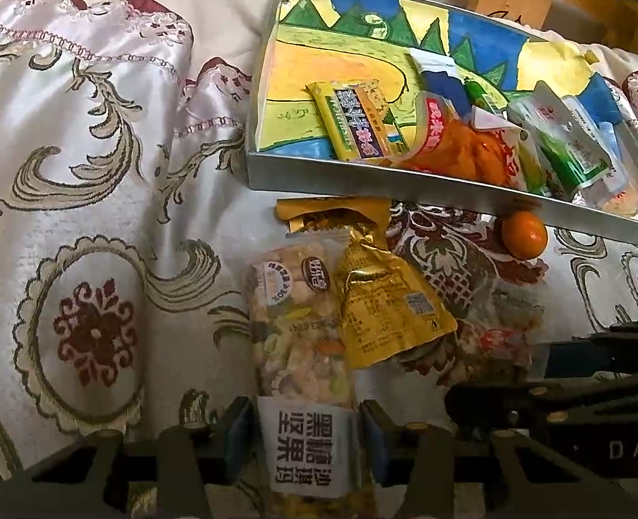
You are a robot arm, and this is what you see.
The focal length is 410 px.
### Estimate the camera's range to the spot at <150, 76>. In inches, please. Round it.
9 inches.

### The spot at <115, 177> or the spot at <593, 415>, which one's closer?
The spot at <593, 415>.

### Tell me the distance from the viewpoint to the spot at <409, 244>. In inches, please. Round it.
9 inches.

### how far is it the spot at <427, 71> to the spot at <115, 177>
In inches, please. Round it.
11 inches.

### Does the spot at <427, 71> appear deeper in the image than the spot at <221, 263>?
Yes.

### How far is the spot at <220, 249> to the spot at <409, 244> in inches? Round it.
4 inches.

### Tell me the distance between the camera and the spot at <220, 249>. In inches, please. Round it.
8 inches.

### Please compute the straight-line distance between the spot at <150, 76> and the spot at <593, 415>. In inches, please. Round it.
11 inches.

